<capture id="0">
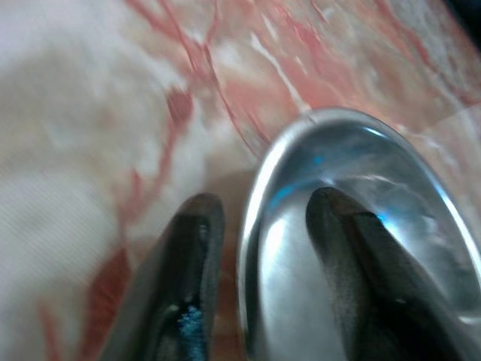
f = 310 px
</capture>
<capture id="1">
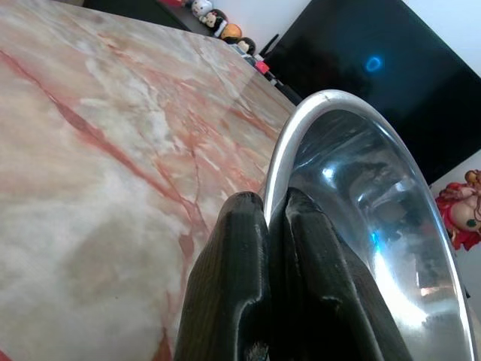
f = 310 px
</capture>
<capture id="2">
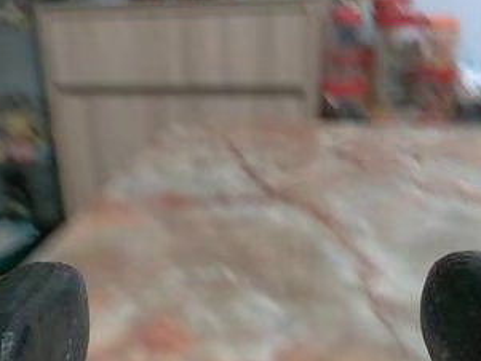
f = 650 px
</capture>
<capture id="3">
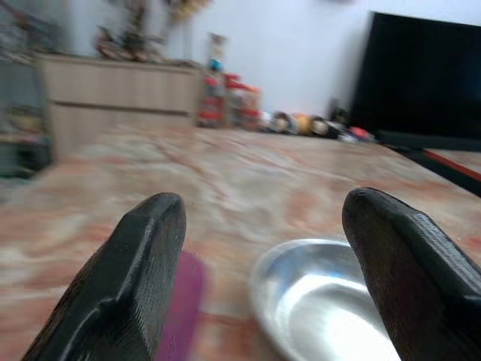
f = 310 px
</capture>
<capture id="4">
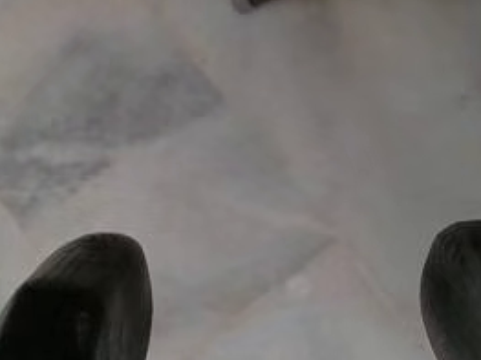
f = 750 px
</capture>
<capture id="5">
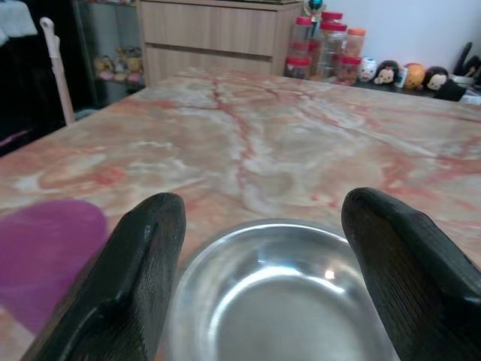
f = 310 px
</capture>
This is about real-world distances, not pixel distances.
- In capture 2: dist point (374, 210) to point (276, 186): 13.3 cm
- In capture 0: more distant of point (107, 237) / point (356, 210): Point (107, 237)
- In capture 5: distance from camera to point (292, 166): 44.3 cm
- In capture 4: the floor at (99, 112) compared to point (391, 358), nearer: Point (391, 358)
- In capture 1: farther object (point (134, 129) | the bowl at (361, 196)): Point (134, 129)
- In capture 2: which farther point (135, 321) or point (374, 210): Point (374, 210)
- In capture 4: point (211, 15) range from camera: 79.9 cm
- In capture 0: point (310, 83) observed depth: 22.5 cm
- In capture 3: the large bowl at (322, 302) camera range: 30.5 cm
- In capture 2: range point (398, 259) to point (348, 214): 11.2 cm
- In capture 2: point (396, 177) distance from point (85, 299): 72.9 cm
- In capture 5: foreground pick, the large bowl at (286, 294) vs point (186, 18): The large bowl at (286, 294)
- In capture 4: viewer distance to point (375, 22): 77.5 cm
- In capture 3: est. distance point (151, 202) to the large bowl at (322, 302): 26.8 cm
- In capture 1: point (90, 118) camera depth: 27.1 cm
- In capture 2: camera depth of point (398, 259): 58.9 cm
